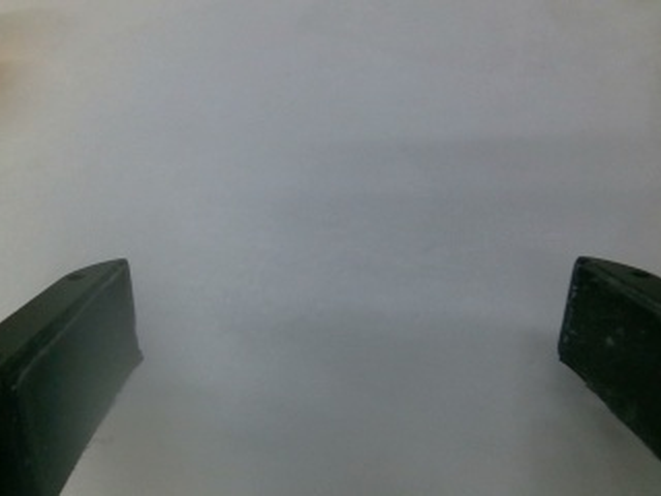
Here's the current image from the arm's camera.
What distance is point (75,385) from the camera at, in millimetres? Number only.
71

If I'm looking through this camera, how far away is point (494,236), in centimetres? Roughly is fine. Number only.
13

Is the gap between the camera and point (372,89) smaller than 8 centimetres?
No

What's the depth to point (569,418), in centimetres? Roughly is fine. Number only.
11

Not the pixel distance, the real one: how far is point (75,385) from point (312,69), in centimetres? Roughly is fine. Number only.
15

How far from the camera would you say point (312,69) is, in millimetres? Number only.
182

